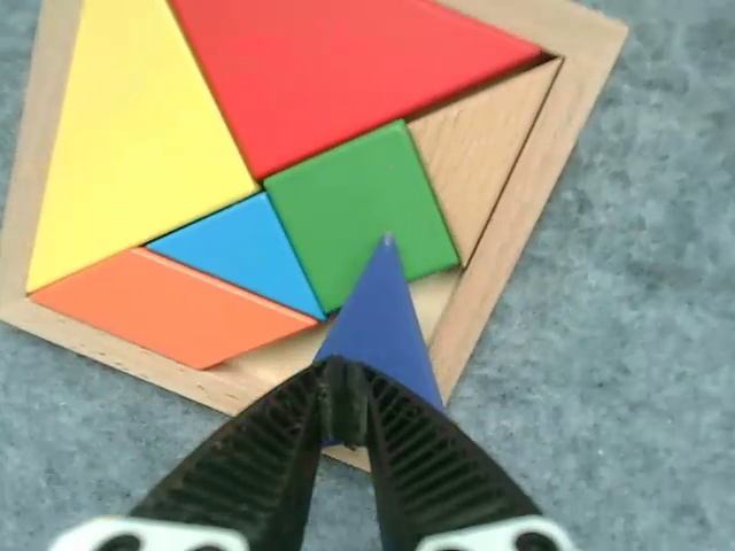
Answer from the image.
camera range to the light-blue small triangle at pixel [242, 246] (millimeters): 121
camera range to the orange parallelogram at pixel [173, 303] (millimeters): 127
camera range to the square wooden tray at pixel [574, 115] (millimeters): 109
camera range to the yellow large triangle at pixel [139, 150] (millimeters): 118
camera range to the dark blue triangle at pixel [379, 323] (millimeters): 114
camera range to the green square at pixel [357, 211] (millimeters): 117
